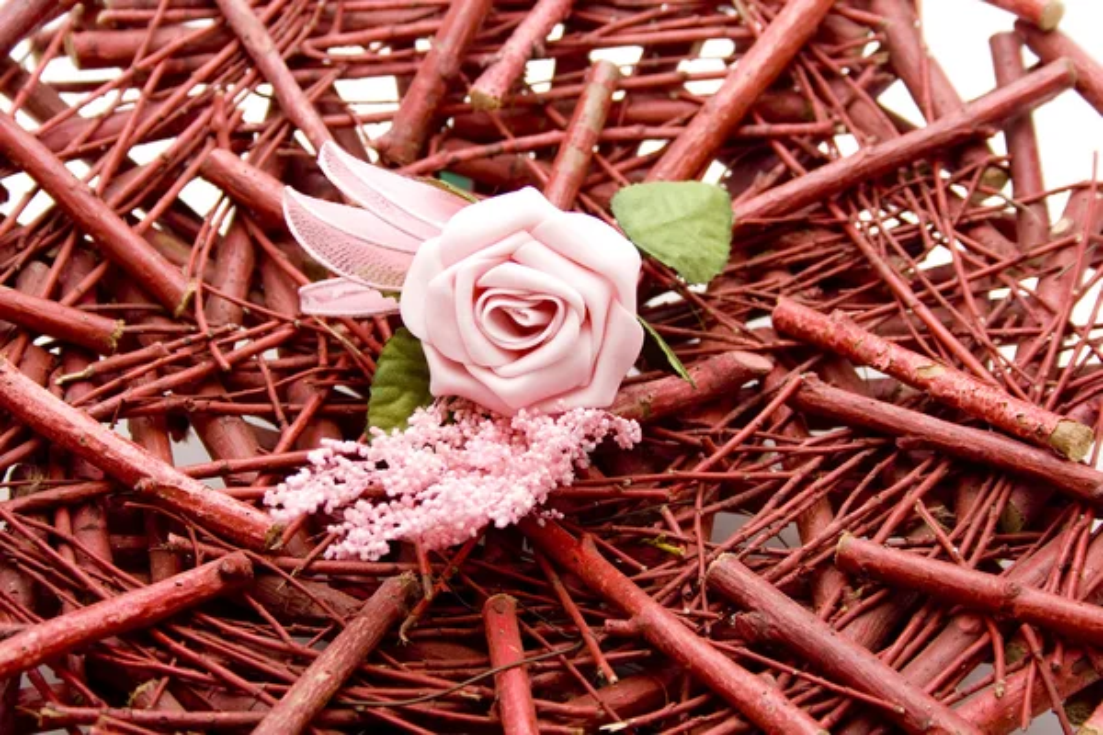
Comparing how far the green leaf at (679, 225) and the pink rose are from the camera, the nearer is the pink rose.
The width of the floral arrangement is 8.6cm.
The estimated width of the green leaf at (679, 225) is 2.2cm.
From the image, the width of the pink rose is estimated at 4.8cm.
Measured from the camera, the floral arrangement is 41.9cm away.
The wooden stick at (909, 146) appears at a camera distance of 50.9cm.
